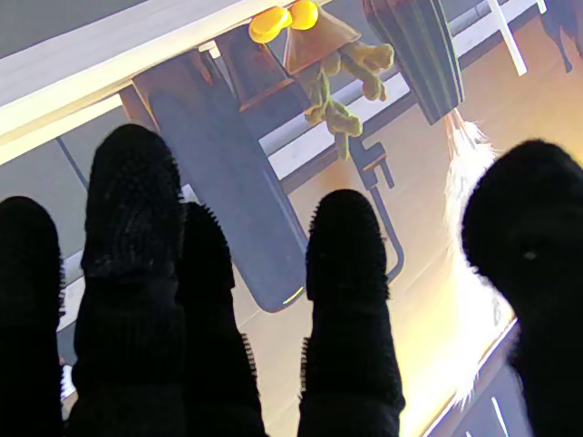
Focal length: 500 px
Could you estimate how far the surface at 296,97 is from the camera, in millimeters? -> around 518 mm
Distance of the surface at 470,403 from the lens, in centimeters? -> around 68.6 cm
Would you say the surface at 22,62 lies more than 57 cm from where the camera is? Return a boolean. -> false
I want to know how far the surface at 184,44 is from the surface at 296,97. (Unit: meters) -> around 0.129 m
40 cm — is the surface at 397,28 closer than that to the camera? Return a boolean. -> false
